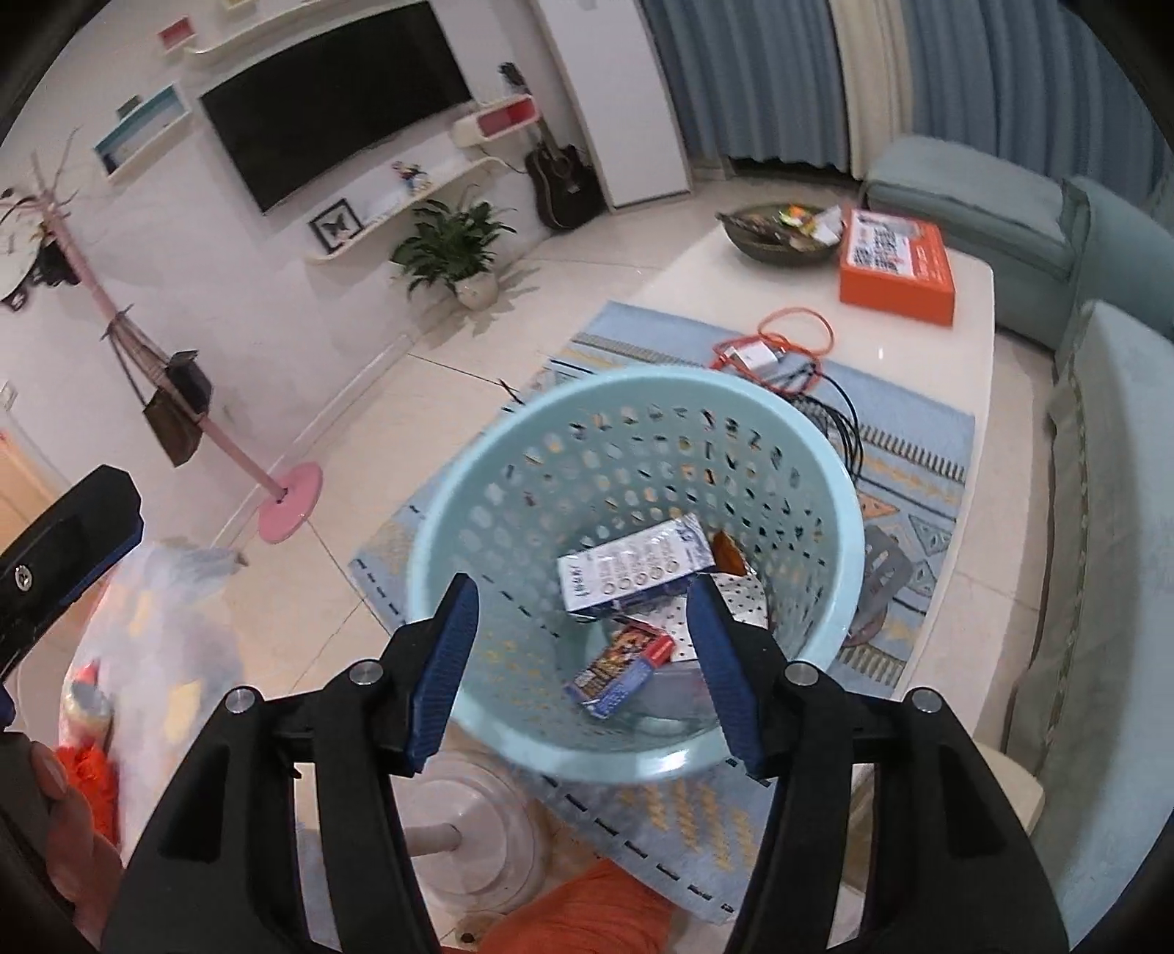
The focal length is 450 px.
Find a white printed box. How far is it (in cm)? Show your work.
Position in the image: (632, 573)
Edges: (561, 592), (707, 542)
Apparent size = √((707 − 561)² + (592 − 542)²) = 154 px
Actual size ≈ 13.3 cm
Distance from the camera = focal length × actual size ÷ apparent size = 450 × 13.3 ÷ 154 = 38.9 cm
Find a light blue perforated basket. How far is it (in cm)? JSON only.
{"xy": [441, 529], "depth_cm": 29.3}
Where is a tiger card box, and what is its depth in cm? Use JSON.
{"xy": [621, 665], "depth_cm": 35.7}
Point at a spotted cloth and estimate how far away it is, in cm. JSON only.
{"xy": [738, 595], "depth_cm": 36.9}
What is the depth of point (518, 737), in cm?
19.0
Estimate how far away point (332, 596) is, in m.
1.155
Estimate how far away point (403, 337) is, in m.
1.853
